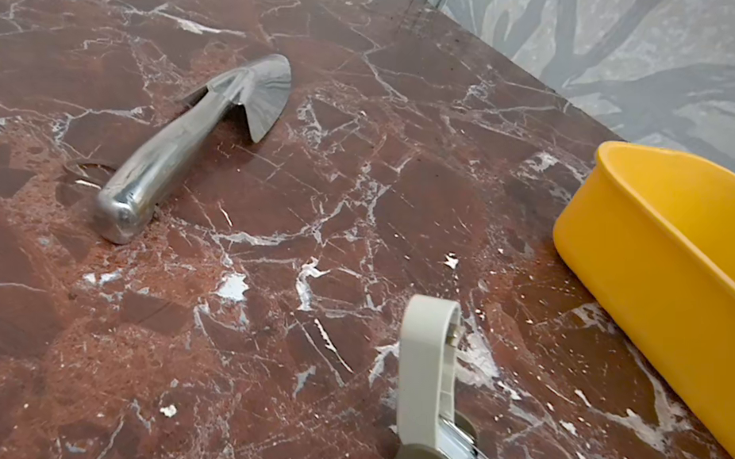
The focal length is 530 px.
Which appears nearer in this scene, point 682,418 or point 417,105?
point 682,418

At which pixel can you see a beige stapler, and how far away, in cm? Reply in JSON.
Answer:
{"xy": [430, 393], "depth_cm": 20.7}

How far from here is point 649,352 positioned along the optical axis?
37.4 centimetres

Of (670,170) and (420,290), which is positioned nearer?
(420,290)

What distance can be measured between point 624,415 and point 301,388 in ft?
0.620

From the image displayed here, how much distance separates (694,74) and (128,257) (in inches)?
26.95

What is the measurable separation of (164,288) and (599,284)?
28.7cm

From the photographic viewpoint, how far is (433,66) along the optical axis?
0.638 metres

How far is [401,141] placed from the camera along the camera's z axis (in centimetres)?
46.8

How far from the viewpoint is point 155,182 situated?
25.3 centimetres

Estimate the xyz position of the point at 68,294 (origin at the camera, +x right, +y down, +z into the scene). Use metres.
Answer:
(-0.131, 0.026, 0.211)

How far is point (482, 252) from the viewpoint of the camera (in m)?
0.392

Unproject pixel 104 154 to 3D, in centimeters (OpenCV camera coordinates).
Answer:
(-15.3, -4.3, 29.0)

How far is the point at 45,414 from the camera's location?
17.0cm

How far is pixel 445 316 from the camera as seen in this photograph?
0.200 metres

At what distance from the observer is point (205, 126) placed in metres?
0.307

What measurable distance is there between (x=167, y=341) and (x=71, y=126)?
15.8cm

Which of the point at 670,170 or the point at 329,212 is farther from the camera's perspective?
the point at 670,170
